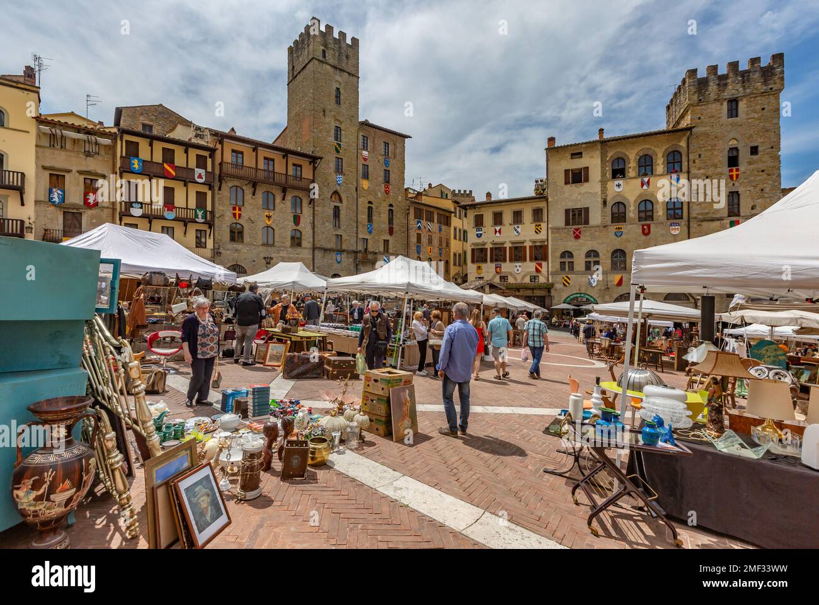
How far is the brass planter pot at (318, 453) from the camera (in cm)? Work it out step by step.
Endpoints: (319, 436), (319, 466)
Physical size ≈ 34.7 cm
Size in the image = 466 - 436 = 30 px
Focal length ≈ 370 px
Distance = focal length · physical size / size in the image = 370 · 34.7 / 30 = 428.0 cm
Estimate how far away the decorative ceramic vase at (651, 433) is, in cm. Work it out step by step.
Endpoints: (650, 421), (650, 445)
Physical size ≈ 21.9 cm
Size in the image = 445 - 421 = 24 px
Distance = focal length · physical size / size in the image = 370 · 21.9 / 24 = 337.6 cm
